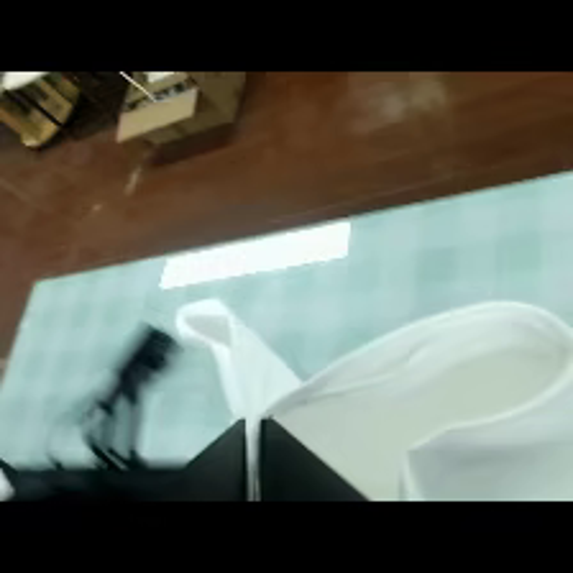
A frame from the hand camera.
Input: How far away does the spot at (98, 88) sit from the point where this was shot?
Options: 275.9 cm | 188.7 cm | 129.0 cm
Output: 275.9 cm
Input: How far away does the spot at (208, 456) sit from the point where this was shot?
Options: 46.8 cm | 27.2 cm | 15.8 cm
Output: 15.8 cm
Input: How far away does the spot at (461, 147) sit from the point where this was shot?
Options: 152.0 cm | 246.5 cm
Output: 152.0 cm
